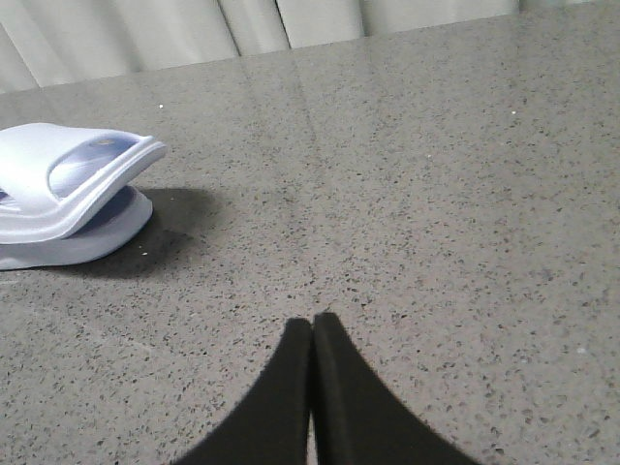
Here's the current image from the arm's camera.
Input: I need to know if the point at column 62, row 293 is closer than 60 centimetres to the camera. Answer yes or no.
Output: Yes
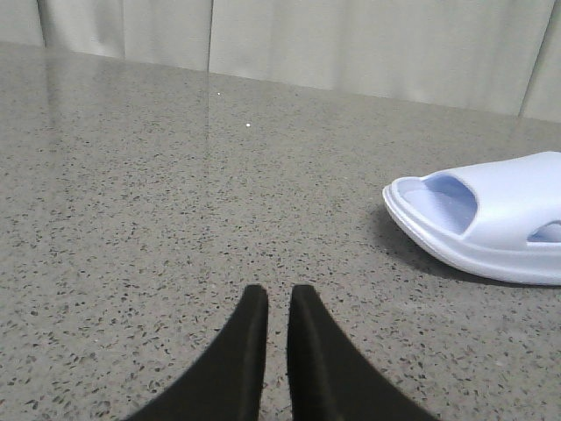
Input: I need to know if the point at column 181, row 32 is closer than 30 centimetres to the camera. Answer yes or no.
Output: No
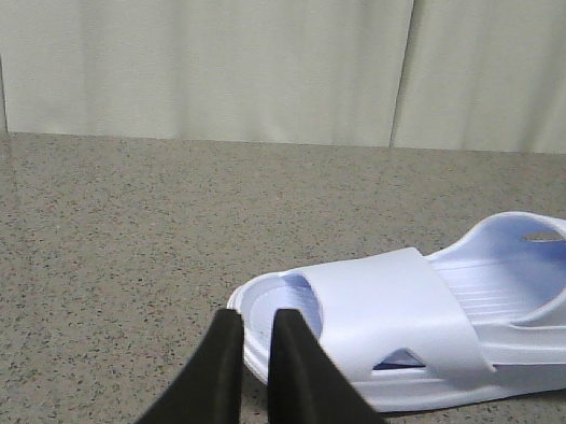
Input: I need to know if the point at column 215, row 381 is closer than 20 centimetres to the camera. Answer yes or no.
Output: Yes
